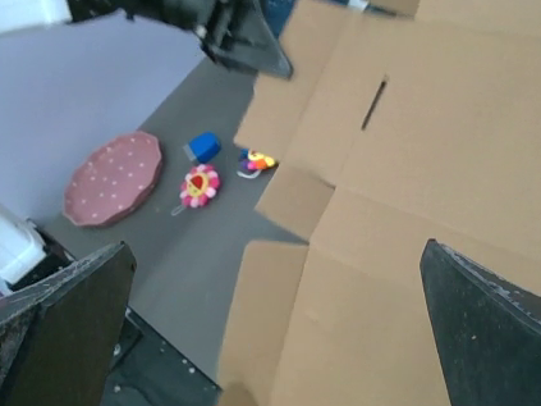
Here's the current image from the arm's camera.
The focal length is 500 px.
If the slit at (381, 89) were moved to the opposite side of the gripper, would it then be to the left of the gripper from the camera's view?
yes
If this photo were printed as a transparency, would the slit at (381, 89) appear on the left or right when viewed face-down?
left
